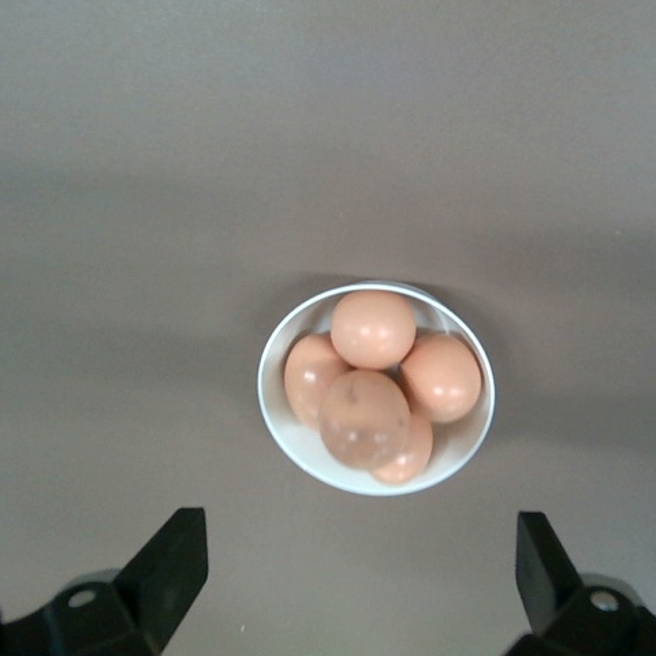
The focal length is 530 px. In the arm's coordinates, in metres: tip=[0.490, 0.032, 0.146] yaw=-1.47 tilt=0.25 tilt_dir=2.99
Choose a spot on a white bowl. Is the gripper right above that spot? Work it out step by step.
White bowl: pixel (457, 440)
Going straight down, the gripper lands at: (387, 393)
Offset right in the picture ≈ 0.035 m
Offset up in the picture ≈ -0.042 m
Picture right, in the arm's axes = (cos(yaw), sin(yaw)) = (cos(-1.47), sin(-1.47)) = (0.101, -0.995)
Picture up, in the arm's axes = (-sin(yaw), cos(yaw)) = (0.995, 0.101)
Move = offset right × picture right + offset up × picture up = 0.035 × (0.101, -0.995) + (-0.042) × (0.995, 0.101) = (-0.038, -0.039) m
Goal = tip + move = (0.490, 0.032) + (-0.038, -0.039) = (0.452, -0.007) m
Distance to move = √((-0.038)² + (-0.039)²) = 0.054 m
Lined up (within 0.02 m)? 0.054 ≥ 0.02, so no
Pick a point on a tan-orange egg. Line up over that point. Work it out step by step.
Tan-orange egg: pixel (442, 379)
Going straight down, the gripper lands at: (387, 393)
Offset right in the picture ≈ 0.026 m
Offset up in the picture ≈ 0.000 m
Picture right, in the arm's axes = (cos(yaw), sin(yaw)) = (cos(-1.47), sin(-1.47)) = (0.101, -0.995)
Picture up, in the arm's axes = (-sin(yaw), cos(yaw)) = (0.995, 0.101)
Move = offset right × picture right + offset up × picture up = 0.026 × (0.101, -0.995) + 0.000 × (0.995, 0.101) = (0.003, -0.026) m
Goal = tip + move = (0.490, 0.032) + (0.003, -0.026) = (0.493, 0.006) m
Distance to move = √(0.003² + (-0.026)²) = 0.026 m
Lined up already (within 0.02 m)? 0.026 ≥ 0.02, so no
